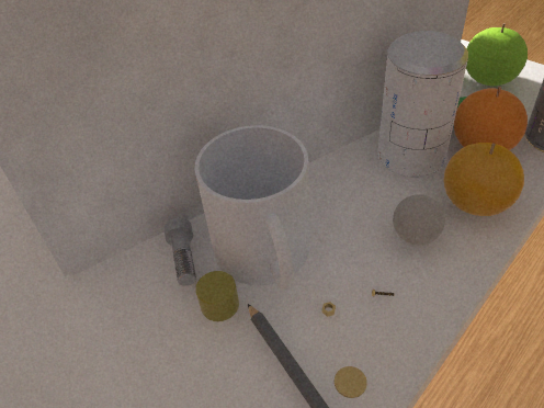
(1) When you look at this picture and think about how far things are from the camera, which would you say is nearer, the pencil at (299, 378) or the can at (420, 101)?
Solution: The pencil
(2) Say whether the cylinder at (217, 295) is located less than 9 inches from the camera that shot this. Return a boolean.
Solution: False
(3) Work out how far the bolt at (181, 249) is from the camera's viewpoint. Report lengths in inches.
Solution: 18.0 inches
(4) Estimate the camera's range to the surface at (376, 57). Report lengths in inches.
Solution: 20.0 inches
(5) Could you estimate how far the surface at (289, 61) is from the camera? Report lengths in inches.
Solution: 17.9 inches
